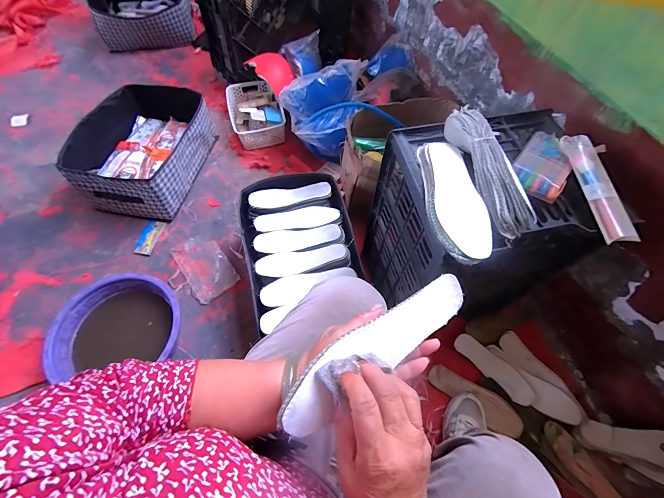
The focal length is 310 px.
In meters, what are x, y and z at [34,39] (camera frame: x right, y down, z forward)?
(-1.410, -0.991, 1.470)

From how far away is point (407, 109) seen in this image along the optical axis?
0.96m

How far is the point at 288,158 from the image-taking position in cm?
115.1

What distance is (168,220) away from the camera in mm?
1008

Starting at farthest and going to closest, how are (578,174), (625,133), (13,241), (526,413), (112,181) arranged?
(13,241), (112,181), (526,413), (625,133), (578,174)

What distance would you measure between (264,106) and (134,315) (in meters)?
0.85

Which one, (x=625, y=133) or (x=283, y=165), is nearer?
(x=625, y=133)

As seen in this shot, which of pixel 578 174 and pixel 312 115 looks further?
pixel 312 115

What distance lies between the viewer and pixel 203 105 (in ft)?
3.44

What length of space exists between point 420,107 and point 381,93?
0.15 m

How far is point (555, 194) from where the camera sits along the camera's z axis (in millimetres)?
494

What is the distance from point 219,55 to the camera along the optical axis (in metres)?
1.25

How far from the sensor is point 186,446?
25.6 cm

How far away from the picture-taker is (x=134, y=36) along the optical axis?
1402mm

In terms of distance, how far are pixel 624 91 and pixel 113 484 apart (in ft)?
2.92

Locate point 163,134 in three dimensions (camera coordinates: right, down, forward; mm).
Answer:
(-611, -415, 1127)

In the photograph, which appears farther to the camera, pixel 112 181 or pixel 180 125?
pixel 180 125

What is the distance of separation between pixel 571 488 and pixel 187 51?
210.2 cm

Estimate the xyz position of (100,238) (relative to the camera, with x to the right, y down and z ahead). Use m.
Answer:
(-0.755, -0.035, 1.014)

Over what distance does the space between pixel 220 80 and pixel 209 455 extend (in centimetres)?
148.3

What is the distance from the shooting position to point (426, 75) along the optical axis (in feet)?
3.62

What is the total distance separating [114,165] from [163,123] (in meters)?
0.25

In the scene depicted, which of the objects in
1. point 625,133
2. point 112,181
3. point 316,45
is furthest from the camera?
point 316,45
